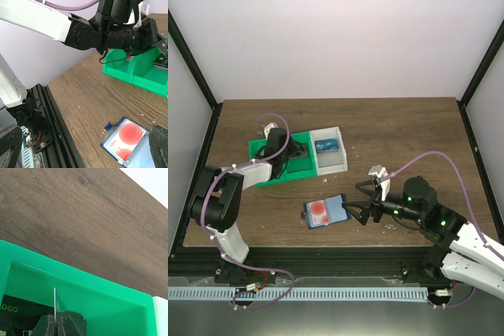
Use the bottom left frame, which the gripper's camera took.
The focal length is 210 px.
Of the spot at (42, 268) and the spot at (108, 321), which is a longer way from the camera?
The spot at (108, 321)

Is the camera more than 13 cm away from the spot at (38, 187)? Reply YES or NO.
YES

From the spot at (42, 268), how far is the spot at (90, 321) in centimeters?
9.2 cm

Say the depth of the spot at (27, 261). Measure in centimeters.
10.8 cm

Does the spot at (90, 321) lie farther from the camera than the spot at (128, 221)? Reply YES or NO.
NO

